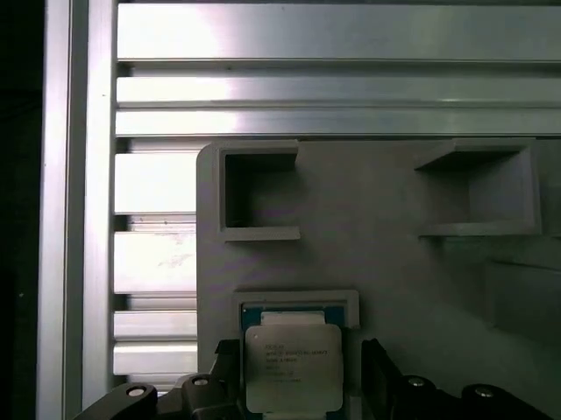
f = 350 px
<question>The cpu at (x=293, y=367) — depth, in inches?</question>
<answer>6.0 in</answer>
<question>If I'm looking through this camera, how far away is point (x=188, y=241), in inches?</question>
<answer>6.9 in</answer>
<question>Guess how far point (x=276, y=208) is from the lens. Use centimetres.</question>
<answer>17.1 cm</answer>
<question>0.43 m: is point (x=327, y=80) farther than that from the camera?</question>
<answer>no</answer>
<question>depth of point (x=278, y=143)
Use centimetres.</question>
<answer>13.3 cm</answer>
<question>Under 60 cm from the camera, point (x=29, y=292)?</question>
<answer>no</answer>
